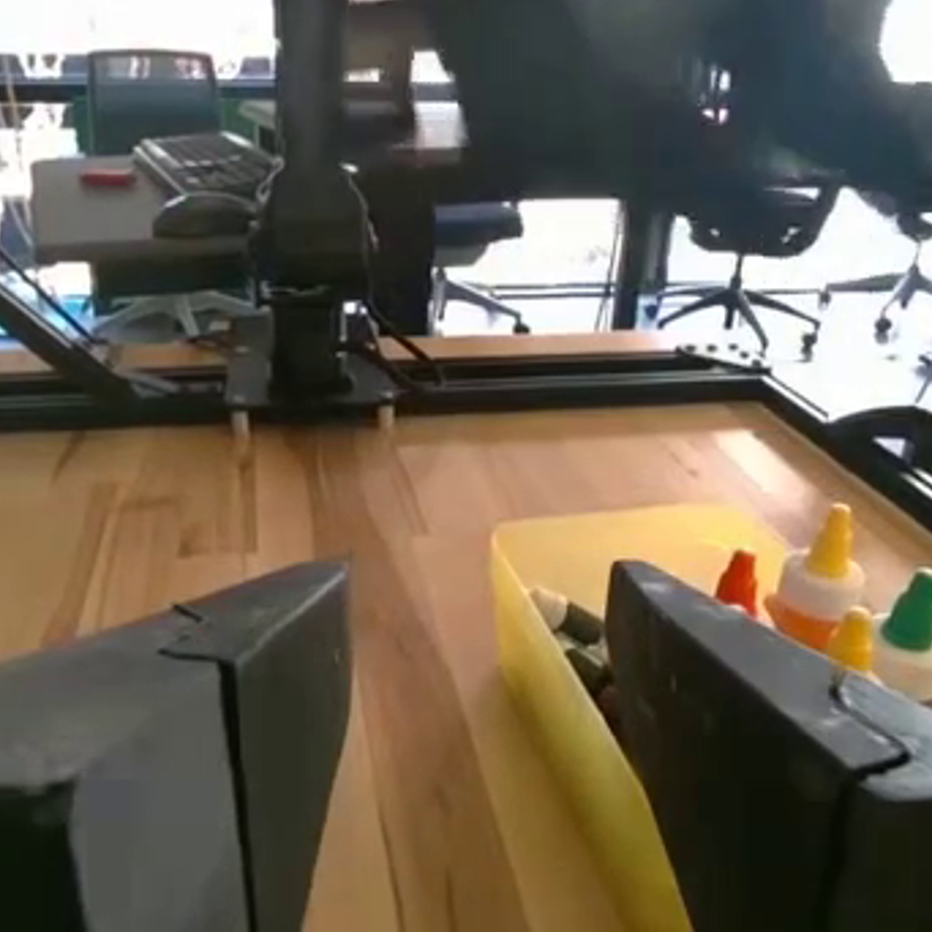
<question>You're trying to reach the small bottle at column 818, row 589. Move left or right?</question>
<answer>I'd say right.</answer>
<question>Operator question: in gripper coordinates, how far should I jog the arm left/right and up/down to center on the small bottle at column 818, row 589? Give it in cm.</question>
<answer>Shift 13.4 cm to the right and 10.2 cm down.</answer>
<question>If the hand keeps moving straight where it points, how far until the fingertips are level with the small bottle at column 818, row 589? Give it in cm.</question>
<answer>Around 17.8 cm to go.</answer>
